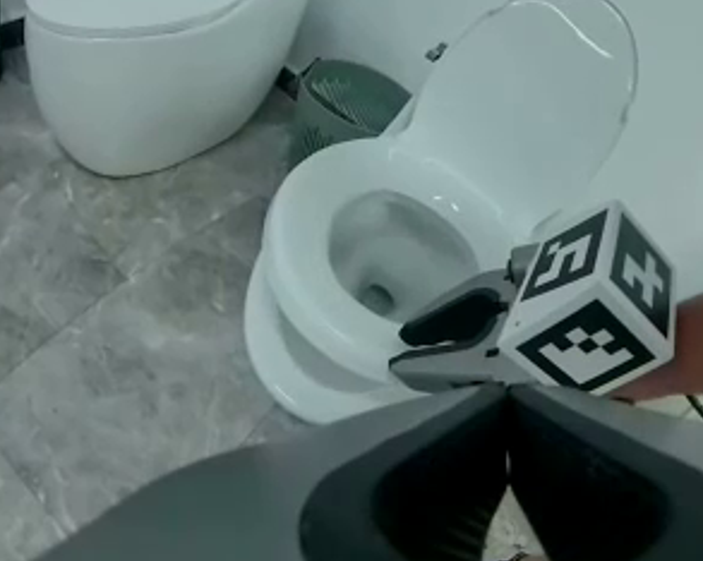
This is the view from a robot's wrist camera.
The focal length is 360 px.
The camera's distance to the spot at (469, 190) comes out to 632 millimetres.
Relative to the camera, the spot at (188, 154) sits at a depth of 998 millimetres.
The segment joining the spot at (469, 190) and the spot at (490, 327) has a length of 458 millimetres.
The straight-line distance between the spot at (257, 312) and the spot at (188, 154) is 743 millimetres.
